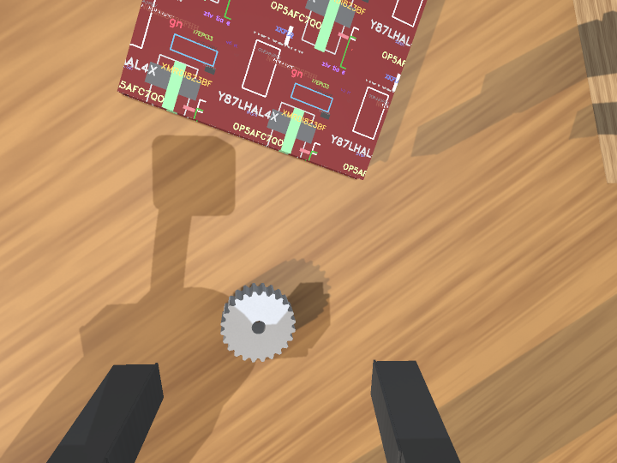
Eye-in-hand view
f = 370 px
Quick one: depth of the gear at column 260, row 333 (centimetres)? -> 18.9 cm
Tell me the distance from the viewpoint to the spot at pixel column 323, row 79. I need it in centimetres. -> 17.6 cm
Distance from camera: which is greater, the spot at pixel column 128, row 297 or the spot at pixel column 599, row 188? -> the spot at pixel column 599, row 188
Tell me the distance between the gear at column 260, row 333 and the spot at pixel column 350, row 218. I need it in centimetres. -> 7.7 cm
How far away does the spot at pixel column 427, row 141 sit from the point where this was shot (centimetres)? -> 20.2 cm
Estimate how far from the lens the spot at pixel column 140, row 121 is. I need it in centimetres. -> 17.6 cm
